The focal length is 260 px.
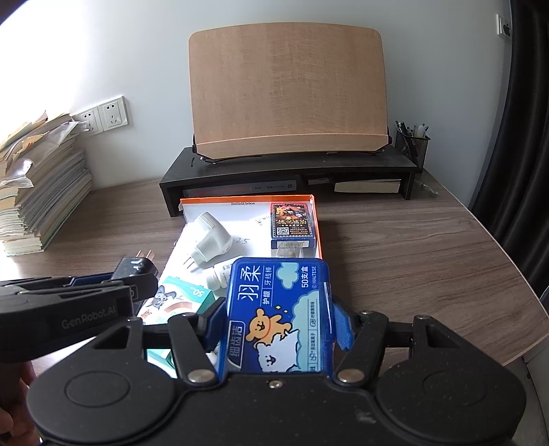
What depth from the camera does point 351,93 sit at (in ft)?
1.414

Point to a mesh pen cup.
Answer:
(412, 141)

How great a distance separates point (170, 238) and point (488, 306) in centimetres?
52.6

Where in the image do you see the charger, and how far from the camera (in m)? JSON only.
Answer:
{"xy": [136, 269], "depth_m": 0.174}

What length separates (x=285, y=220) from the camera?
36.3 centimetres

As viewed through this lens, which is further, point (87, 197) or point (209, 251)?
point (87, 197)

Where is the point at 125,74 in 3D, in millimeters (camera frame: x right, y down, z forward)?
(-380, -416, 458)

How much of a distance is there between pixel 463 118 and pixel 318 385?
854mm

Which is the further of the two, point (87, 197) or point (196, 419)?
point (87, 197)

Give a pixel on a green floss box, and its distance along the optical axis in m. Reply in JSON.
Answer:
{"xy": [178, 300], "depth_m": 0.277}

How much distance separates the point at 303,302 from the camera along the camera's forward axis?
12.3cm

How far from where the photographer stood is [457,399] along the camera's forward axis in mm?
39

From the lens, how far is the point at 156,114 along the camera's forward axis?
1.766ft

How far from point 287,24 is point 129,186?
0.563m

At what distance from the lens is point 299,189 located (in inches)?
20.62

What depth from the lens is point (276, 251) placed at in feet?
1.153

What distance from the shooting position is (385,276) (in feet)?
1.095

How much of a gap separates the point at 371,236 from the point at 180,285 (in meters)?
0.298

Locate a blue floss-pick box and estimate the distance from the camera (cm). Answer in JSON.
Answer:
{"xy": [280, 316], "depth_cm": 11.9}

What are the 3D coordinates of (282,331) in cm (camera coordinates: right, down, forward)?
(0.3, 4.2, 11.5)

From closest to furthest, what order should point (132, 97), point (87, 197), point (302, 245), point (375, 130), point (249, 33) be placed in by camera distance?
point (302, 245) → point (249, 33) → point (375, 130) → point (132, 97) → point (87, 197)
